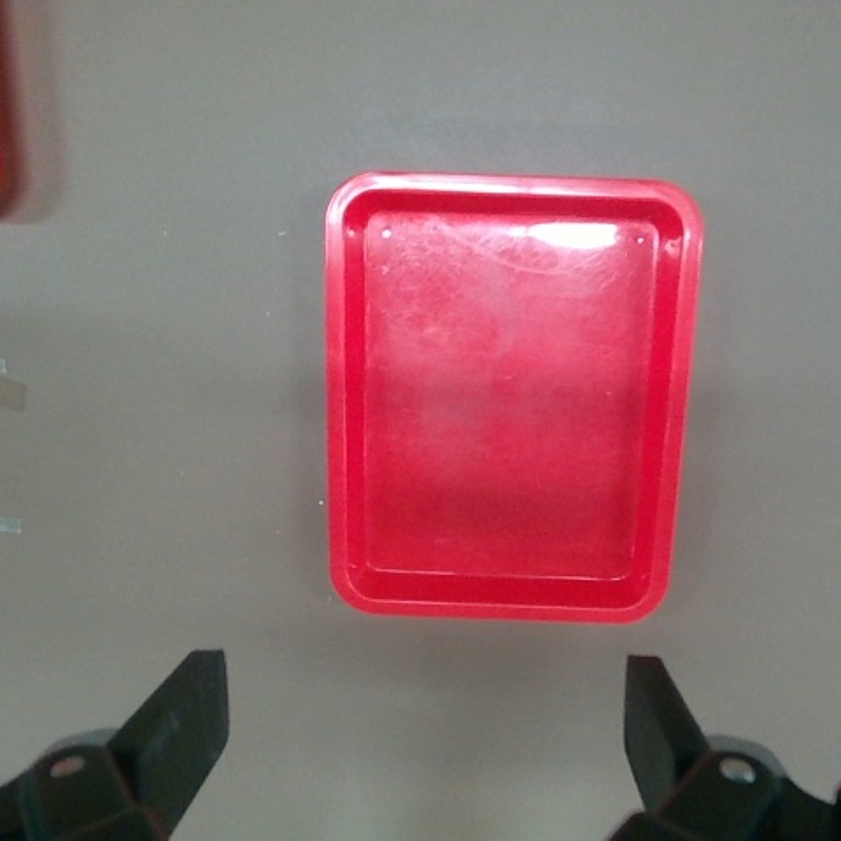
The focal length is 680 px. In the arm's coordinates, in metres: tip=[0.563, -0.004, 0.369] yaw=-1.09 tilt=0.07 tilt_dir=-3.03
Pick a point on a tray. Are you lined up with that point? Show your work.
Tray: at (510, 386)
Where the gripper would land: (471, 413)
Offset right in the image ≈ 0.030 m
Offset up in the image ≈ 0.021 m
Image right, in the arm's axes = (cos(yaw), sin(yaw)) = (cos(-1.09), sin(-1.09)) = (0.462, -0.887)
Image up, in the arm's axes = (-sin(yaw), cos(yaw)) = (0.887, 0.462)
Move = offset right × image right + offset up × image up = 0.030 × (0.462, -0.887) + 0.021 × (0.887, 0.462) = (0.032, -0.017) m
Goal = tip + move = (0.563, -0.004) + (0.032, -0.017) = (0.595, -0.021) m
Distance to move = √(0.032² + (-0.017)²) = 0.036 m
Lined up (within 0.02 m)? 0.036 ≥ 0.02, so no
